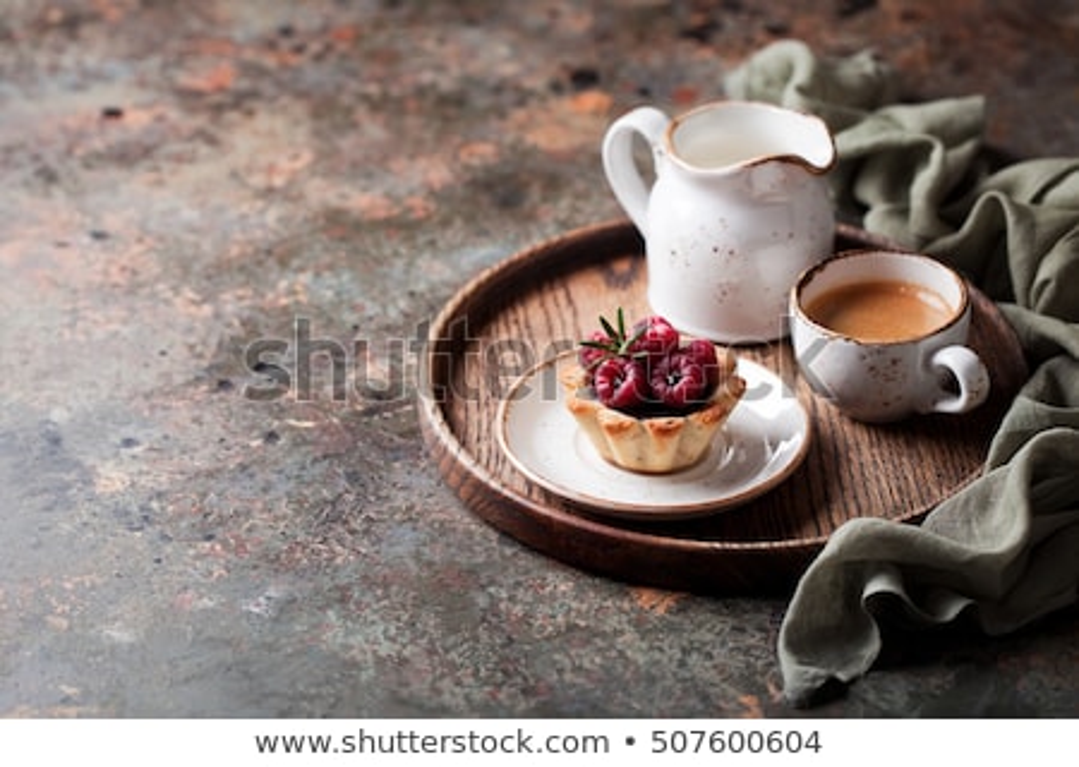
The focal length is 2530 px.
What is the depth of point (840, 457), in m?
1.122
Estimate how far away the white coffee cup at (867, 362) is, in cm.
113.0
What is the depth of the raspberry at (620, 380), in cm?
108.5
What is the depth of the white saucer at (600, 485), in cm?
110.6
